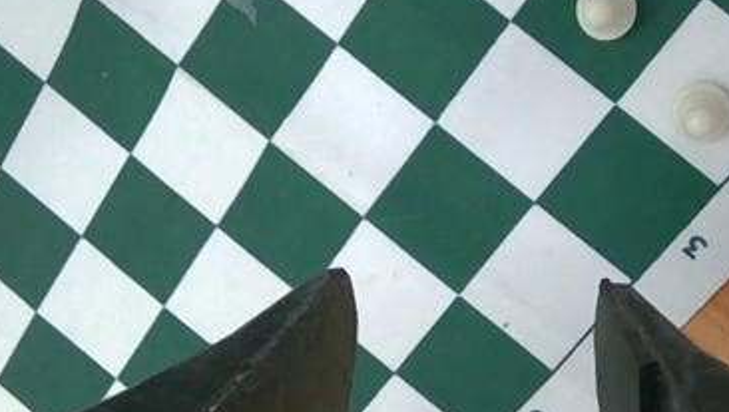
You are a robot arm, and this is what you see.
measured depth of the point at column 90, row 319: 0.32 meters
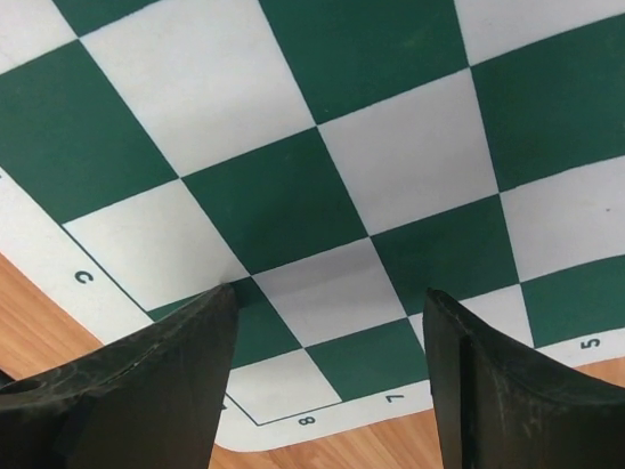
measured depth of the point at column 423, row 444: 0.21 meters
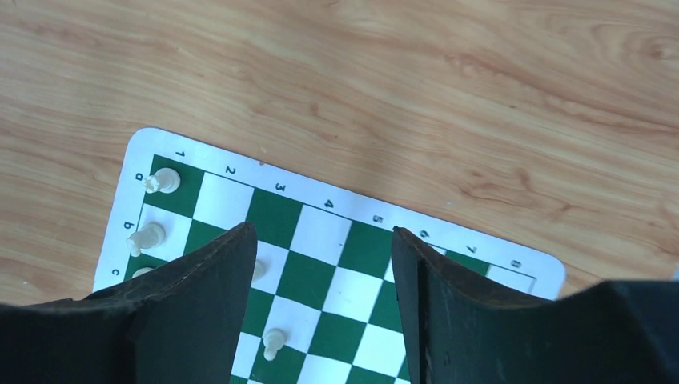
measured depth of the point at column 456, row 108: 0.24 meters
